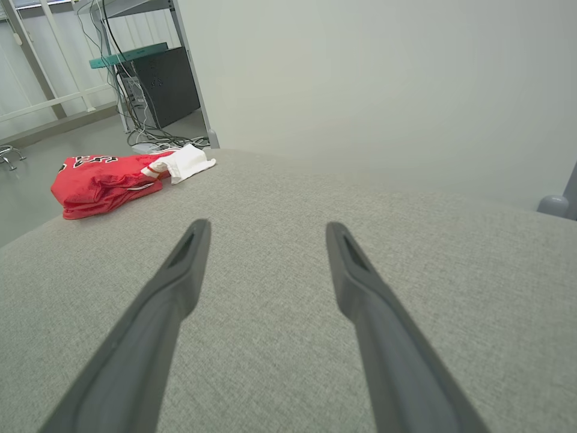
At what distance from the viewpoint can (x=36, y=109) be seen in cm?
257.1

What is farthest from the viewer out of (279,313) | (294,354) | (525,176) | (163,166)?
(525,176)

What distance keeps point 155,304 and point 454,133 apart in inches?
24.31

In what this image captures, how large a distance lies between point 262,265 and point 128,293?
4.86 inches

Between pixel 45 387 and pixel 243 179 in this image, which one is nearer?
pixel 45 387

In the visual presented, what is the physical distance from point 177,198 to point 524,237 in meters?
0.386

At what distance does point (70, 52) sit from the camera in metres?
2.631

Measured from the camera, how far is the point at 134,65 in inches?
71.51

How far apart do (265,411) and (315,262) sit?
120mm

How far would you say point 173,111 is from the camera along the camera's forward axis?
2.114m

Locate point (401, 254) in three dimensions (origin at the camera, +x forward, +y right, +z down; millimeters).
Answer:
(254, 95, 32)

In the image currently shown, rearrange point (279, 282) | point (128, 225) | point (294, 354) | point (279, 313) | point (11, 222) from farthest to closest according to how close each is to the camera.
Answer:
point (11, 222) → point (128, 225) → point (279, 282) → point (279, 313) → point (294, 354)

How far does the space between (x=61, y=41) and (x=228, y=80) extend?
286.0cm

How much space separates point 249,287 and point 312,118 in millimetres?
600

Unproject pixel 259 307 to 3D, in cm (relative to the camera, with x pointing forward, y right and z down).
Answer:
(22.3, -2.2, 6.9)

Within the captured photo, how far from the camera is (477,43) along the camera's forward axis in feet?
1.526

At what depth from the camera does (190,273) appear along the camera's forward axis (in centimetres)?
8.0

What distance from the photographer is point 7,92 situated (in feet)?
7.894

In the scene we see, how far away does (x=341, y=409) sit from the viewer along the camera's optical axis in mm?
162

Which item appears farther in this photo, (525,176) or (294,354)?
(525,176)

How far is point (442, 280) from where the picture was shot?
8.93 inches

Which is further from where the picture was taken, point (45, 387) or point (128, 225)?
point (128, 225)

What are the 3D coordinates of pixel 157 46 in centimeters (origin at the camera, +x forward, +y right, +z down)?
(196.1, -91.1, -119.0)
